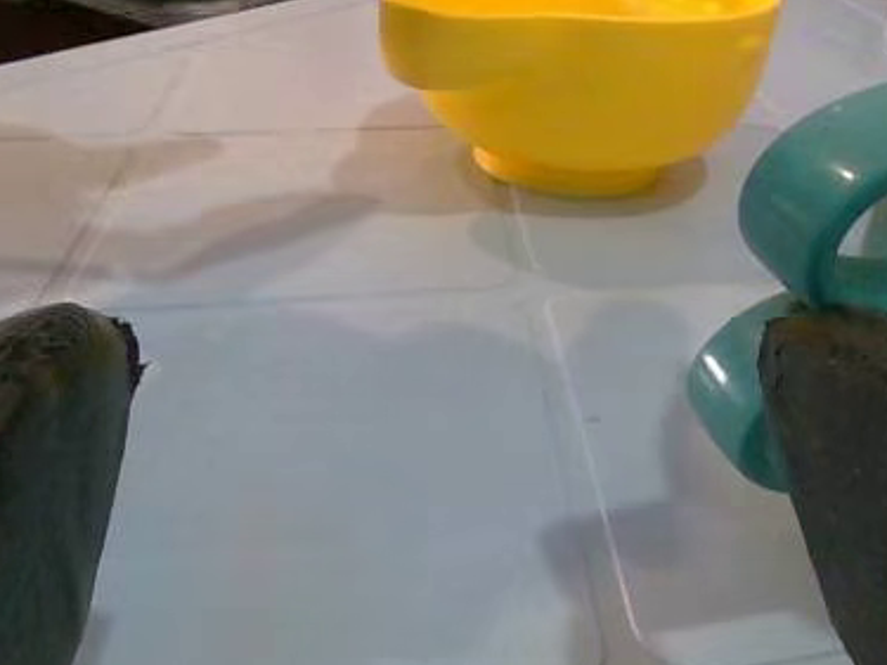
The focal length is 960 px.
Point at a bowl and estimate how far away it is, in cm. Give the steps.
Pixel: (587, 67)
Opposite edges: (389, 64), (761, 73)
Apparent size = sqrt((761 - 389)^2 + (73 - 64)^2) = 372 px
True size ≈ 10.0 cm
Distance from the camera = focal length * true size / apparent size = 960 * 10.0 / 372 = 25.8 cm
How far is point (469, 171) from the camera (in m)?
0.289
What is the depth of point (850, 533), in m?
0.082
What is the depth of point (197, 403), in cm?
18.7
